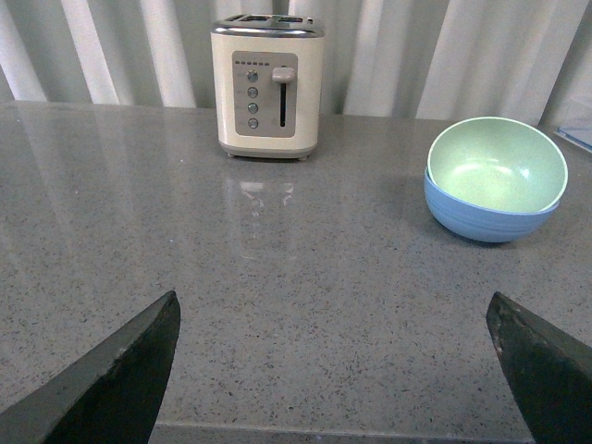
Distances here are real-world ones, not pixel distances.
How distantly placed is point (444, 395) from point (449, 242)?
0.189 meters

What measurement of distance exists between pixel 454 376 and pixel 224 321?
0.552 feet

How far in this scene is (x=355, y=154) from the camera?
0.595 metres

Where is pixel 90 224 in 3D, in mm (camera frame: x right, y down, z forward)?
(-223, -4, 397)

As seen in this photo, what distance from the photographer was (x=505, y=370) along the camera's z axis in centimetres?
9.3

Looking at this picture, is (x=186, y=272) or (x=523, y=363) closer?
(x=523, y=363)

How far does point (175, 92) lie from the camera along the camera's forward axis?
0.768 meters

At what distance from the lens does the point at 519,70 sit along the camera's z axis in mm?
723

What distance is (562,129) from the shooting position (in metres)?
0.739

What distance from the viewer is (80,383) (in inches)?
2.57

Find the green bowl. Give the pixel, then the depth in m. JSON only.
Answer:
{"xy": [496, 164], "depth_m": 0.423}

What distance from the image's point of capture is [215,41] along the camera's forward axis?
459mm

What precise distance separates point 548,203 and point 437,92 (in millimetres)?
474

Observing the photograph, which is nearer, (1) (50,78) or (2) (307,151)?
(2) (307,151)

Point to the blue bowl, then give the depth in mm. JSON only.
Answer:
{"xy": [485, 214], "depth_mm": 339}

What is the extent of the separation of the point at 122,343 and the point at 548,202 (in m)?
0.402

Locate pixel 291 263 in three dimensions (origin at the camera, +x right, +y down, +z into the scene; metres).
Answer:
(-0.004, 0.034, 0.349)

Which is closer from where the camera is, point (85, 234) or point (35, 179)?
point (85, 234)

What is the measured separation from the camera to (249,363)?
0.823 feet
